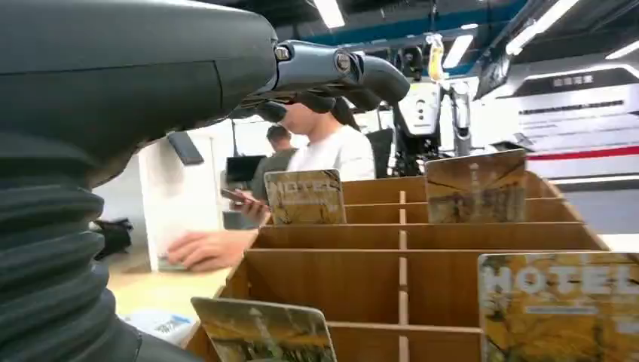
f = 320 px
Range to the surface at (174, 164) in centimetres? Answer in a sentence.
Answer: It's 56.1 cm away.
Tell which is farther away: the surface at (564, 290) or the surface at (361, 195). Tell me briefly.
Answer: The surface at (361, 195), by depth.
please estimate depth for the surface at (498, 292)
Measure in centimetres. Tell me briefly.
Answer: Somewhere near 11.6 cm.
From this vantage point, how far off is the surface at (539, 332) in centimetres? Answer in a sentence.
Answer: I'd say 11.5 cm.
